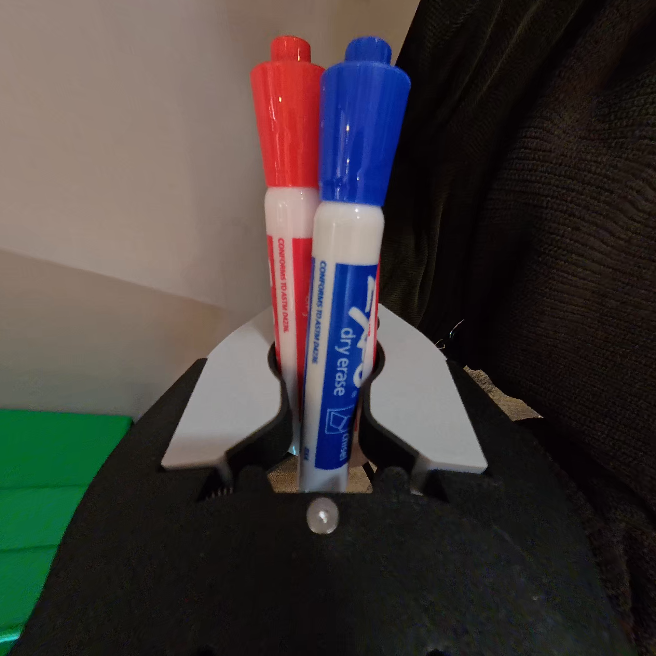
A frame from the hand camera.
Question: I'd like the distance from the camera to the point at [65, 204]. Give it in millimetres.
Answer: It's 117 mm away.

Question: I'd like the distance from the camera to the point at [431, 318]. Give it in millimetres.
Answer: It's 300 mm away.

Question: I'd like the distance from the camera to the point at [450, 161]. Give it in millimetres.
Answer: It's 228 mm away.

